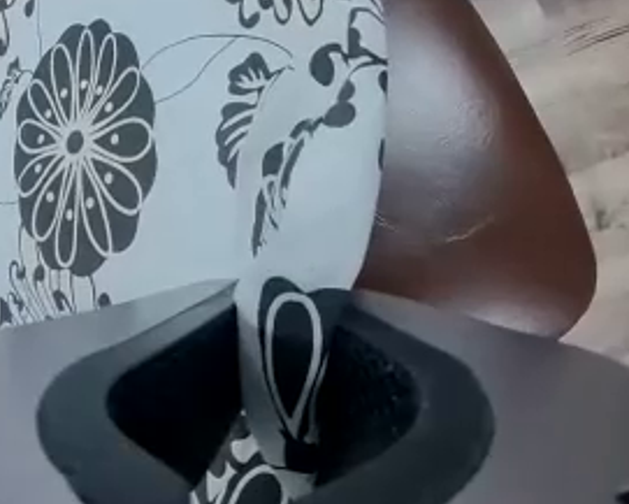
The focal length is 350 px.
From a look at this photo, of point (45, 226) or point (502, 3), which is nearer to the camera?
point (45, 226)

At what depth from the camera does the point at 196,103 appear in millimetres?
111

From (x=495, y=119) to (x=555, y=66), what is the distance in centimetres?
53.1

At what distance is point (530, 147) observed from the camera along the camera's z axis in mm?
109

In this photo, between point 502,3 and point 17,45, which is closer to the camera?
point 17,45

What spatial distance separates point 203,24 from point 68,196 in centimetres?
9.1

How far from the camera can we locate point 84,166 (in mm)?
122

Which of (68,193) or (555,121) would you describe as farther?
(555,121)

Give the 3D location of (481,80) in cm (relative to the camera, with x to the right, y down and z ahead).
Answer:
(6.0, -5.4, 10.7)

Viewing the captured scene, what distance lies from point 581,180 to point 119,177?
60.7cm

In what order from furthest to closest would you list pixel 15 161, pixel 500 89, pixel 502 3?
pixel 502 3 → pixel 15 161 → pixel 500 89

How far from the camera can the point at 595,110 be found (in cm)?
46.0

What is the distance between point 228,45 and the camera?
104mm

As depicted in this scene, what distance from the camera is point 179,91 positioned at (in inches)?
4.36

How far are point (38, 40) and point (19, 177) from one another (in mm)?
68

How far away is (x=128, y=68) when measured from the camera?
11.1 cm

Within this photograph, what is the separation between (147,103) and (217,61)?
0.106ft

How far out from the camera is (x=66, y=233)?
129 mm

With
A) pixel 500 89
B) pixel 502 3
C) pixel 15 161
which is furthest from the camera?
pixel 502 3

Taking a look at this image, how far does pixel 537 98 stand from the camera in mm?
474

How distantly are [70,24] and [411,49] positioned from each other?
0.148 m

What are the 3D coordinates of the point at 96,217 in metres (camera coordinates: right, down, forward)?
(-0.085, -0.009, 0.125)

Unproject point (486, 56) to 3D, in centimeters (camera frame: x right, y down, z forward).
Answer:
(6.3, -6.3, 10.6)
